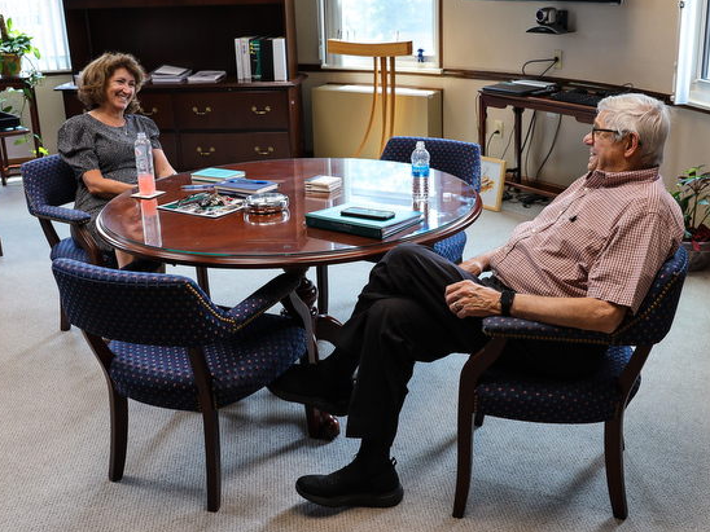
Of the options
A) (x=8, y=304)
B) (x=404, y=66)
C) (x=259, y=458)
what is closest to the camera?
(x=259, y=458)

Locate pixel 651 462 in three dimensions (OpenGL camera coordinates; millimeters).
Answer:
(865, -576, -2454)

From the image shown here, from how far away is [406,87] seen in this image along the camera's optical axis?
5.83m

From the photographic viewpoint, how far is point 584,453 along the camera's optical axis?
250 cm

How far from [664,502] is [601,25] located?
3.22m

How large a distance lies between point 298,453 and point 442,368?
0.77m

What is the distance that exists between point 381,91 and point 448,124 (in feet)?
1.71

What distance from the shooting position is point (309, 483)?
2.25m

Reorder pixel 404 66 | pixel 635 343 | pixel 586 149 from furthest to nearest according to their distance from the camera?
pixel 404 66 > pixel 586 149 > pixel 635 343

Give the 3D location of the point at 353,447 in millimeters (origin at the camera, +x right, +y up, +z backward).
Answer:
(-6, -558, -2565)

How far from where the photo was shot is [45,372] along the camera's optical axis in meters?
3.16

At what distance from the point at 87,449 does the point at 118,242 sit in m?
0.70

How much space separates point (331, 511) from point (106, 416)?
0.96 metres

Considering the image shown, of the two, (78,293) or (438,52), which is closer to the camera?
(78,293)

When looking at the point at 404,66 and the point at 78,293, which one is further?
the point at 404,66

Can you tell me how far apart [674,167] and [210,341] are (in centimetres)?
318

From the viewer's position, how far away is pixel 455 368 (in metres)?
3.08

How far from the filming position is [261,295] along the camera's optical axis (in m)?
2.22

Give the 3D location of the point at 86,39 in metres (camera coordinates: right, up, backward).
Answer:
(-1.98, 1.67, -6.08)

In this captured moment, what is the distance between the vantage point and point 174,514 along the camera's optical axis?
227cm

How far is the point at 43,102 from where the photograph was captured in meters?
6.30

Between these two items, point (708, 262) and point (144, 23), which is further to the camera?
point (144, 23)

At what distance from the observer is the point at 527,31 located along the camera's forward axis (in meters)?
4.86
